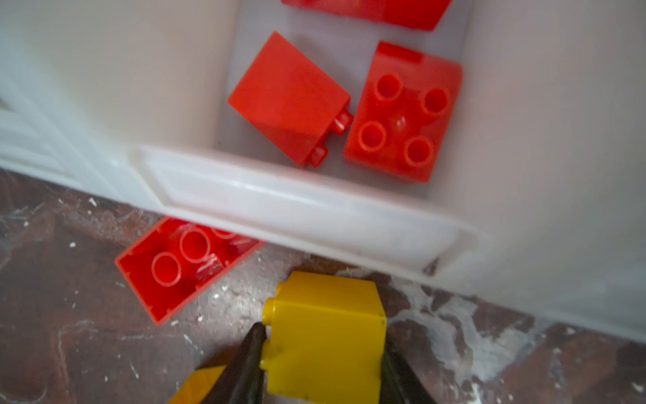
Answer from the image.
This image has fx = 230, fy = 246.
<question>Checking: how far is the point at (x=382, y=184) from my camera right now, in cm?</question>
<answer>10 centimetres</answer>
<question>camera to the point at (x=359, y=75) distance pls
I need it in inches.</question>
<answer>4 inches</answer>
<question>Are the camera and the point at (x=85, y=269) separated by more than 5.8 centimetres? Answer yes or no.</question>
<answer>yes</answer>
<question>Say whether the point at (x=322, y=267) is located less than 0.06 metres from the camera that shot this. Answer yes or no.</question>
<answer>no</answer>
